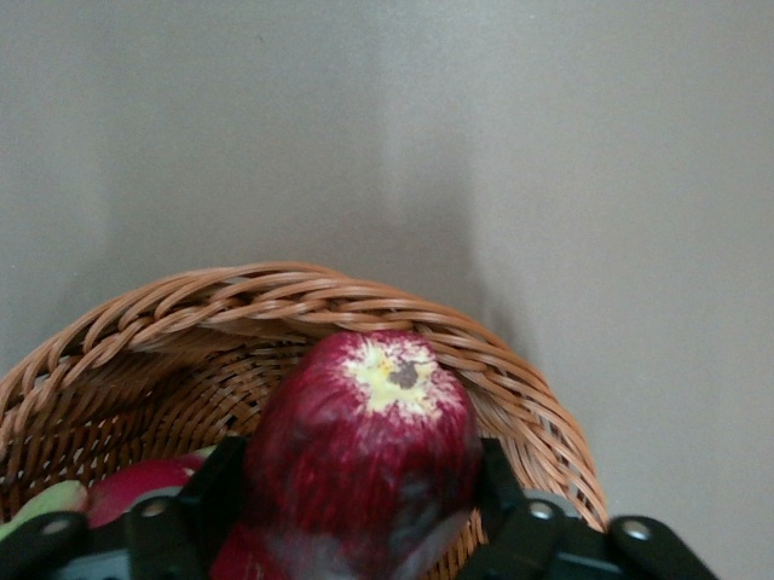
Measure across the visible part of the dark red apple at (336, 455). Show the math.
Real size ~ 6.7 cm
Opposite edges: (244, 455), (480, 455)
Size in the image = 480 - 244 = 236 px
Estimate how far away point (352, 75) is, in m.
0.189
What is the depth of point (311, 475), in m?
0.118
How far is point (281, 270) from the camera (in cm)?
14.1
